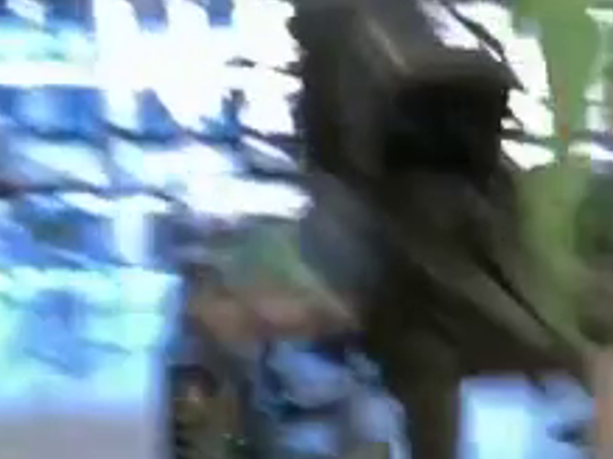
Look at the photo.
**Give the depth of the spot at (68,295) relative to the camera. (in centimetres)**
Roughly 387.5 centimetres.

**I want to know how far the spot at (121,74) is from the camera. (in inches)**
Roughly 149.9 inches.

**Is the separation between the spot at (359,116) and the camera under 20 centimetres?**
No.

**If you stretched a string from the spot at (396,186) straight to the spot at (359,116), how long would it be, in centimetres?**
Roughly 3.2 centimetres.

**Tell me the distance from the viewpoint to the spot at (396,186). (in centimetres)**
Roughly 37.9 centimetres.

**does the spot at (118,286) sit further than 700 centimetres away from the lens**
No.

